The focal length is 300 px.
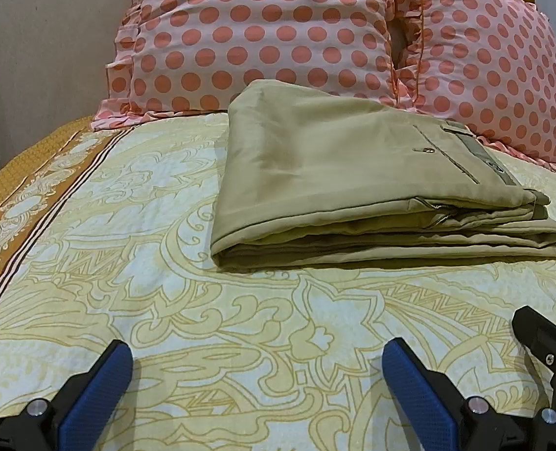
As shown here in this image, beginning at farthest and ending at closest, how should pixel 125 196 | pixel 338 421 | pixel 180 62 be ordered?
1. pixel 180 62
2. pixel 125 196
3. pixel 338 421

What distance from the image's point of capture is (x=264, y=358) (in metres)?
0.113

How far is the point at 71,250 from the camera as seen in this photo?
0.162 meters

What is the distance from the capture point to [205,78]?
0.387m

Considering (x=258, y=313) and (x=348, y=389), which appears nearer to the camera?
(x=348, y=389)

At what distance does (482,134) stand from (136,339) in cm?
57.5

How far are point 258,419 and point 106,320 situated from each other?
0.276 feet

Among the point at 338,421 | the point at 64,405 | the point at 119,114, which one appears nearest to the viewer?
the point at 64,405

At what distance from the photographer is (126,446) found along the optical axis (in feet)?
0.247

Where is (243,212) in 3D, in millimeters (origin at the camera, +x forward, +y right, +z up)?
(161, -18, 7)

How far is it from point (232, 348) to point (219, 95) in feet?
1.247

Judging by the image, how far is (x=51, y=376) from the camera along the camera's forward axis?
0.301 ft

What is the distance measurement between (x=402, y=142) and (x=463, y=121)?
10.06 inches

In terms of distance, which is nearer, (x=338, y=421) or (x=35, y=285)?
(x=338, y=421)

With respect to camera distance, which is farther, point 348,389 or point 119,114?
point 119,114

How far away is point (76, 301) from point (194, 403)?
0.086 metres

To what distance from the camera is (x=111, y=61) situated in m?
0.461

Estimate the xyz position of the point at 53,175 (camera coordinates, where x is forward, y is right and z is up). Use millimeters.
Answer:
(265, -248, 65)

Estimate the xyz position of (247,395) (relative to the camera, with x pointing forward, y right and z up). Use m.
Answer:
(0.099, -0.011, -0.063)

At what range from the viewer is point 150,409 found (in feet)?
0.292

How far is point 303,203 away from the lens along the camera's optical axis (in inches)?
6.50

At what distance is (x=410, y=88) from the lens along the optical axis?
1.509ft

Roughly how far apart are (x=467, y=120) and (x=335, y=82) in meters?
0.240
